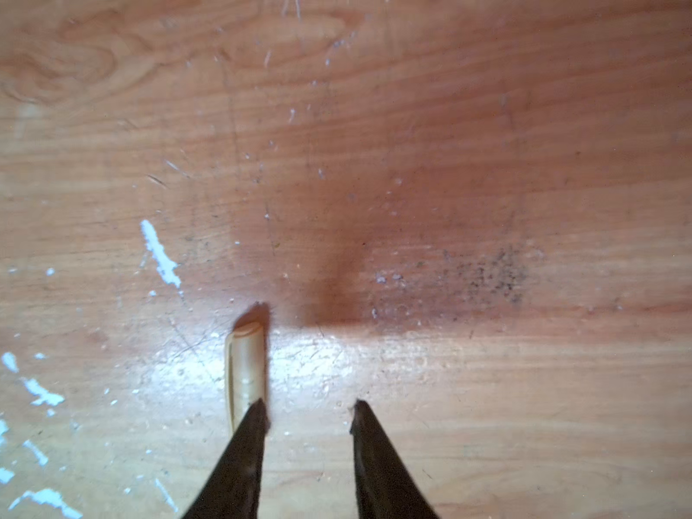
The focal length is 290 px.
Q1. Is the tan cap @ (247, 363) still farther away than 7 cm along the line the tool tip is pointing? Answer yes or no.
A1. no

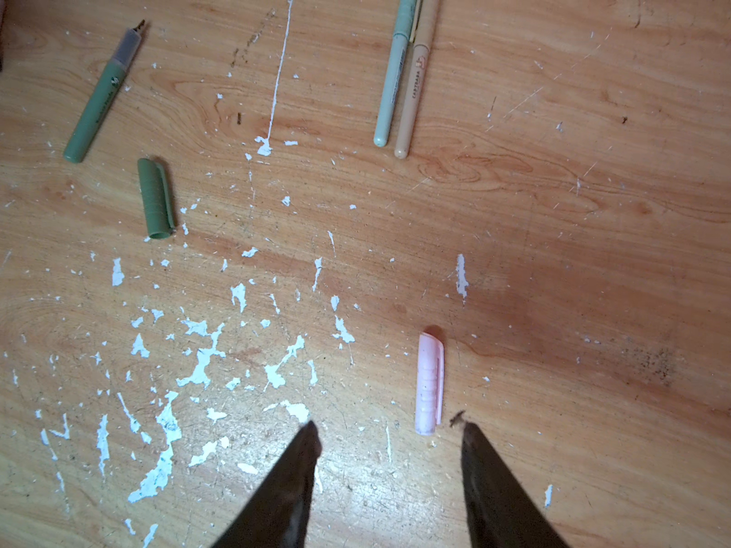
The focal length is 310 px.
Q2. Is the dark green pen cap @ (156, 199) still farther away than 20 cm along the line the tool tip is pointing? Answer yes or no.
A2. no

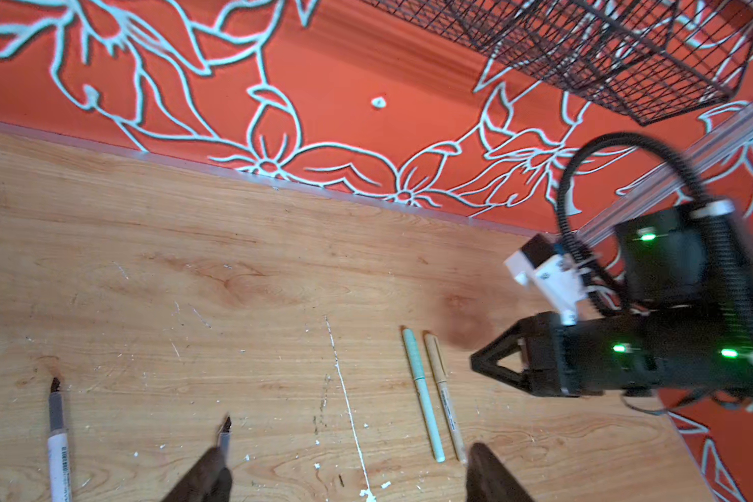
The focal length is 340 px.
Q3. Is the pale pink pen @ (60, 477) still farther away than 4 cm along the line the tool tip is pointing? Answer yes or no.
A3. yes

